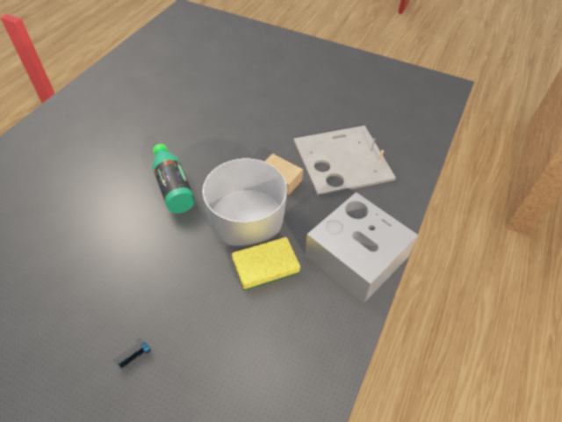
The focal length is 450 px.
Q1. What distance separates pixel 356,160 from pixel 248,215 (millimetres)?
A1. around 295 millimeters

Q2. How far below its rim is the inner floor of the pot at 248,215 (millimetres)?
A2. around 92 millimeters

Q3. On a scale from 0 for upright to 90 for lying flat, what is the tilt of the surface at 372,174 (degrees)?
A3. around 89°

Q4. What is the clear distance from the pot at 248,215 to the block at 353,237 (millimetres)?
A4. around 71 millimeters

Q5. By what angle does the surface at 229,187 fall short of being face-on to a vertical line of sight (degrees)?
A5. around 85°

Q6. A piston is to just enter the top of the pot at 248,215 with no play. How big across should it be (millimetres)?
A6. around 163 millimeters

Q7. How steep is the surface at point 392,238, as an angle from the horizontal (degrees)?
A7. around 0°

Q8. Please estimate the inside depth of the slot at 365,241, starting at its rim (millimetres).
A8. around 31 millimeters

